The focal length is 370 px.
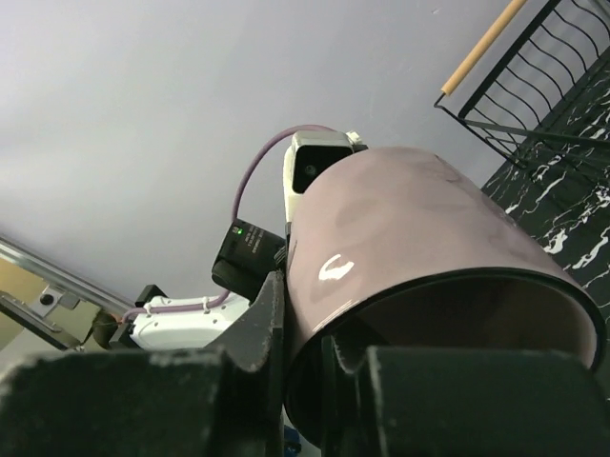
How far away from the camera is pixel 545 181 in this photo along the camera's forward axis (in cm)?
59.1

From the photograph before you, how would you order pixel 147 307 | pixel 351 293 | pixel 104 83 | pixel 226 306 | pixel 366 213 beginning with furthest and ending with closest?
pixel 104 83 > pixel 147 307 > pixel 226 306 > pixel 366 213 > pixel 351 293

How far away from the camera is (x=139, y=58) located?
641 mm

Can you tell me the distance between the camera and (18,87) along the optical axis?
649 mm

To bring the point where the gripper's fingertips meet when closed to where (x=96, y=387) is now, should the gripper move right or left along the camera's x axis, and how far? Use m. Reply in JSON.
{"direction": "left", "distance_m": 0.016}

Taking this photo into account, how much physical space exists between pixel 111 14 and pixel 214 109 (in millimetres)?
219

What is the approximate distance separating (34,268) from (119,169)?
282 millimetres

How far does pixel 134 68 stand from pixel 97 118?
11.8 cm

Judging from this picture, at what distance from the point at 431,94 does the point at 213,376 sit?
738 mm

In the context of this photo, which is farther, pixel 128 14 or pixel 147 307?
pixel 128 14

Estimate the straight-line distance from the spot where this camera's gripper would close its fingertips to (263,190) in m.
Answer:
0.601

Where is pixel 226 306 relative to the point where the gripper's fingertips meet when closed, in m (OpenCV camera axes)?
(-0.094, 0.066, 0.286)

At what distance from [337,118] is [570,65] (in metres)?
0.428

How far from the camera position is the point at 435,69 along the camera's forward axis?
0.669 m

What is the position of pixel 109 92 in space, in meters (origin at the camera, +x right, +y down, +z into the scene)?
(-0.357, -0.250, 0.661)

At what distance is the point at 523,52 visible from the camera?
65.3 centimetres

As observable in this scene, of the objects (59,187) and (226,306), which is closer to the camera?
(226,306)

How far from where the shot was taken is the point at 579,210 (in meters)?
0.507

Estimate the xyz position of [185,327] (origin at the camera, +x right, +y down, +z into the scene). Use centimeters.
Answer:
(-14.5, 11.2, 43.6)

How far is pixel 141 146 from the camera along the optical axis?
27.55 inches

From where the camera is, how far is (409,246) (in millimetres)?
95

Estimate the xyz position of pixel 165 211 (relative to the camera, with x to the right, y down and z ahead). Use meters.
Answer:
(-0.290, -0.042, 0.752)

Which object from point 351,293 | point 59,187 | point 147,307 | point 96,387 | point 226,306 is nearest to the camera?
point 96,387

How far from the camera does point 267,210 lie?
0.752 metres

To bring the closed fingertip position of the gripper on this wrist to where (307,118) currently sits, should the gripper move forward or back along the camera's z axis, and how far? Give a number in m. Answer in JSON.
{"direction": "forward", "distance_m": 0.544}

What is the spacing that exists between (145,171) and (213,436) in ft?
2.482

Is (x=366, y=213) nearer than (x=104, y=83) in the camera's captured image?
Yes
